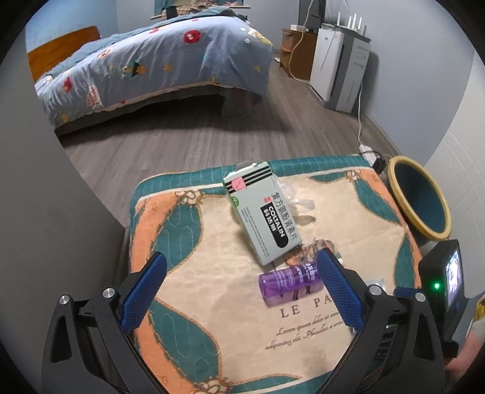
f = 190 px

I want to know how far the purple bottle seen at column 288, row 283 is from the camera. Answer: Somewhere near 8.3 inches.
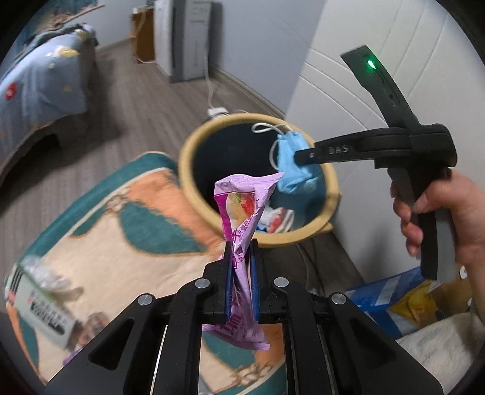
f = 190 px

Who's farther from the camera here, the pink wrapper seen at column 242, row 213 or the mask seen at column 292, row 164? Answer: Probably the mask.
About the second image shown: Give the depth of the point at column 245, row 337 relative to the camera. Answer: It's roughly 3.3 inches from the lens.
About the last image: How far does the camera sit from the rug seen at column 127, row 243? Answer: The rug seen at column 127, row 243 sits about 8.4 inches away.
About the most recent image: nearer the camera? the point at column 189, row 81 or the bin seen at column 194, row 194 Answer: I'd say the bin seen at column 194, row 194.
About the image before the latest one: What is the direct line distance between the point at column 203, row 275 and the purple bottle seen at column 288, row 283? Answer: 4.5 inches or so.
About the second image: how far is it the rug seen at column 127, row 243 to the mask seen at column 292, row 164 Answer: My estimate is 9.6 inches.
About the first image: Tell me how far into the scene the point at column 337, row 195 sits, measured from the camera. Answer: Somewhere near 12.6 inches.
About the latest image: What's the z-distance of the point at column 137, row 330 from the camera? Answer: 1.7 inches, roughly.
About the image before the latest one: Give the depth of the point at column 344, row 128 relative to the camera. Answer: About 36.7 inches.
